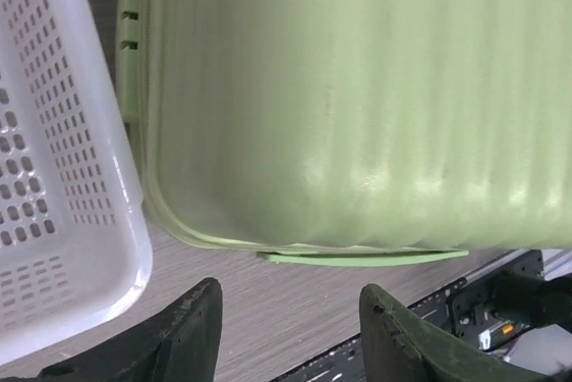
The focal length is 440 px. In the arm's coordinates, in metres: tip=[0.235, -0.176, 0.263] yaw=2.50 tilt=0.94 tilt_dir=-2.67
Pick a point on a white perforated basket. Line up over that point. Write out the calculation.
White perforated basket: pixel (9, 253)
Going straight down, the gripper lands at: (138, 238)
Error right in the image ≈ -0.090 m
Error up in the image ≈ -0.007 m
Image right, in the arm's axes = (cos(yaw), sin(yaw)) = (cos(2.50), sin(2.50)) = (-0.801, 0.598)
Image up, in the arm's axes = (-sin(yaw), cos(yaw)) = (-0.598, -0.801)
Move = error right × image right + error up × image up = -0.090 × (-0.801, 0.598) + (-0.007) × (-0.598, -0.801) = (0.076, -0.048) m
Goal = tip + move = (0.235, -0.176) + (0.076, -0.048) = (0.311, -0.224) m
Length of the move = √(0.076² + (-0.048)²) = 0.090 m
Already lined up (within 0.02 m)? 0.090 ≥ 0.02, so no
